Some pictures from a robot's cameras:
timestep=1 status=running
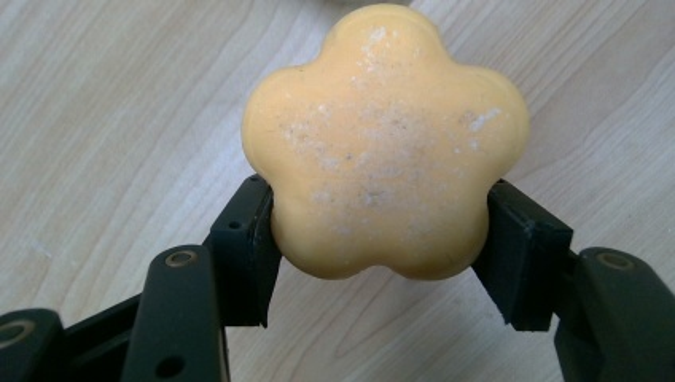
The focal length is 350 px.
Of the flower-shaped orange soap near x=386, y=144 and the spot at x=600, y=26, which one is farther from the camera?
the spot at x=600, y=26
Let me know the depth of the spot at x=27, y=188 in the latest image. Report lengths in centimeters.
16.3 cm
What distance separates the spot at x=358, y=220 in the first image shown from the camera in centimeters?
6.3 cm
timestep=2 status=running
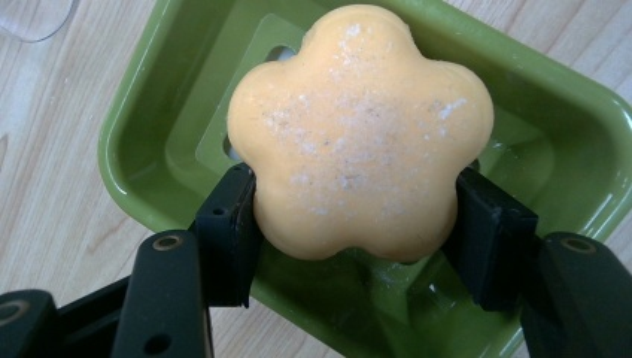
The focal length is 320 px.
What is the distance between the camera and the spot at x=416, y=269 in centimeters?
10.7 cm
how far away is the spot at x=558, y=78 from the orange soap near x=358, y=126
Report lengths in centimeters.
5.1 cm
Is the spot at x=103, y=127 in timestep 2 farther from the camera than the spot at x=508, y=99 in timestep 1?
yes
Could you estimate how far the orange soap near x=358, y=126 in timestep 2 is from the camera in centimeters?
6.1 cm
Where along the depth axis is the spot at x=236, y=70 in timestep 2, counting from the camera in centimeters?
10.7 cm
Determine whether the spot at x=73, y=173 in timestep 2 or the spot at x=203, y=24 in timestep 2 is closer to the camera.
the spot at x=203, y=24 in timestep 2
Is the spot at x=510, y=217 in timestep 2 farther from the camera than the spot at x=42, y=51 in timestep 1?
no
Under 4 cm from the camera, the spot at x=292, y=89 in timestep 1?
no
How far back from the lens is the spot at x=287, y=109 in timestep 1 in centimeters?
6.2 cm
